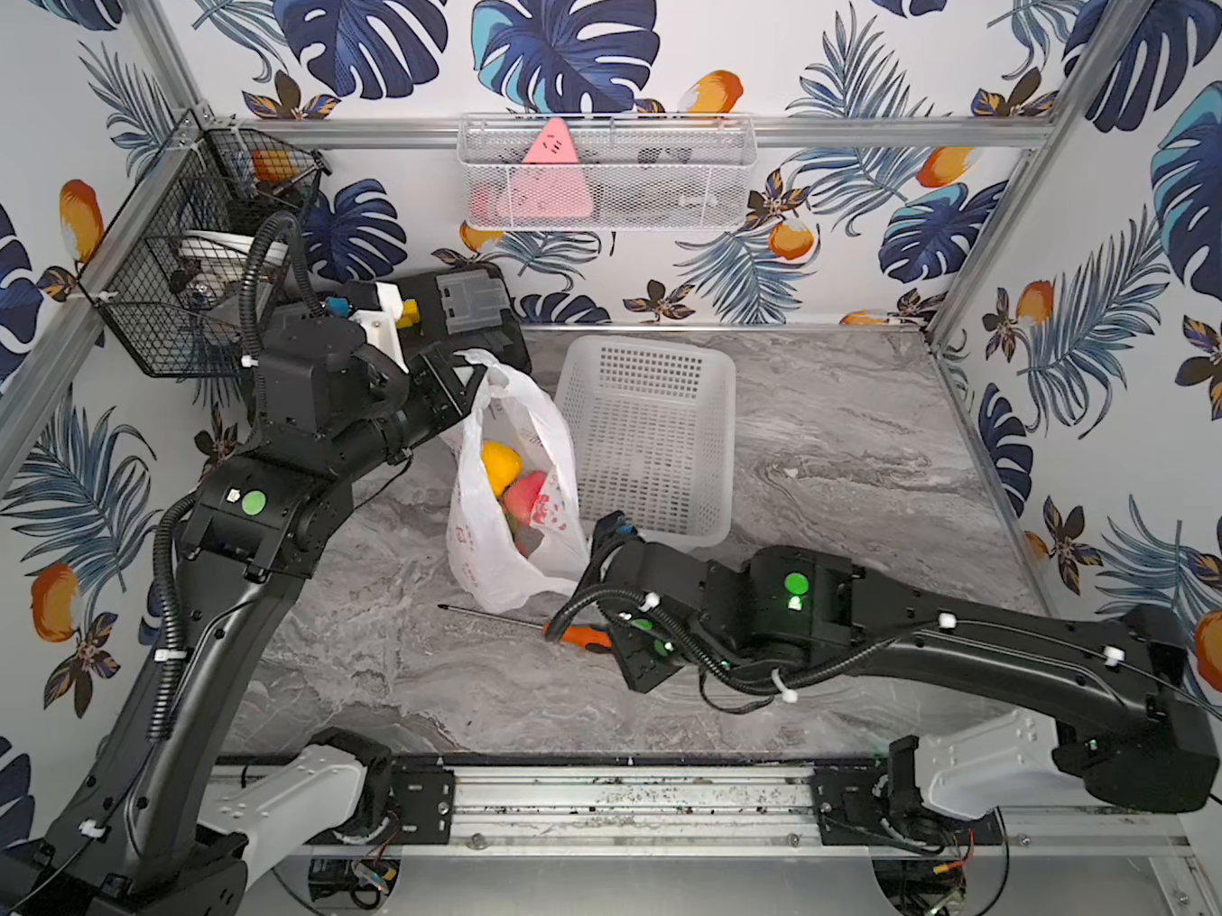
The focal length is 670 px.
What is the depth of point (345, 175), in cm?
102.3
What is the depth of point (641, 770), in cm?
78.7
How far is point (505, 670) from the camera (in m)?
0.86
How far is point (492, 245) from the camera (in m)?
1.13
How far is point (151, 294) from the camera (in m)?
0.80
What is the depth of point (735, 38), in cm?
86.7
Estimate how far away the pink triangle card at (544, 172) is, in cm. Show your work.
Edge pixels: (544, 126), (544, 219)
Real size ≈ 12.3 cm
Size in the image = 219 − 126 = 93 px
Distance from the camera = focal length × real size / size in the image = 670 × 12.3 / 93 = 88.6 cm
